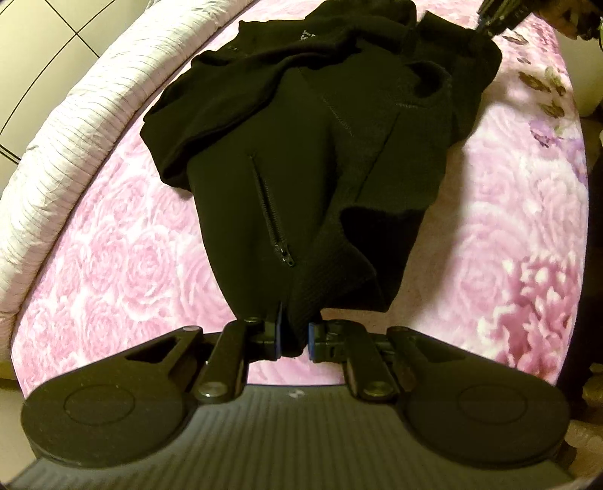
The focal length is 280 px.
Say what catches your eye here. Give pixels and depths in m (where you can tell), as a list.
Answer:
- zipped pocket (273, 222)
- white quilted cover (64, 124)
- black zip-up jacket (302, 124)
- pink rose-patterned bedspread (113, 264): 0.402 m

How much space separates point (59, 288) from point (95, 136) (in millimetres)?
342

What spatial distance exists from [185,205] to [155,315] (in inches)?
6.28

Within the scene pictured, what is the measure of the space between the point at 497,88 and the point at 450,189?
0.190m

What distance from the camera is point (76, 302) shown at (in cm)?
41.2

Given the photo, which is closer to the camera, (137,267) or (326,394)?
(326,394)

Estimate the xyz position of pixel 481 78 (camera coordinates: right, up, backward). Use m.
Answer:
(0.210, 0.196, -0.227)

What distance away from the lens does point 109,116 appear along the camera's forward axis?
47.0 cm

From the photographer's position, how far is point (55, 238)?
1.625 ft

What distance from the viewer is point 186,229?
36.6cm

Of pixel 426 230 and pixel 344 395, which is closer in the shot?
pixel 344 395

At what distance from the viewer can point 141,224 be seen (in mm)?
404

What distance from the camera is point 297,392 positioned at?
0.065 m

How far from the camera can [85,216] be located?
1.572 ft

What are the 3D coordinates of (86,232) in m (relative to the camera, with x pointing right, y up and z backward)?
(-0.435, 0.037, -0.462)

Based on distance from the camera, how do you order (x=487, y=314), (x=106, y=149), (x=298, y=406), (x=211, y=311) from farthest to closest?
(x=106, y=149)
(x=211, y=311)
(x=487, y=314)
(x=298, y=406)

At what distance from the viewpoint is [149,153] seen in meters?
0.460

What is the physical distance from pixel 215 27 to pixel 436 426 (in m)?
0.836
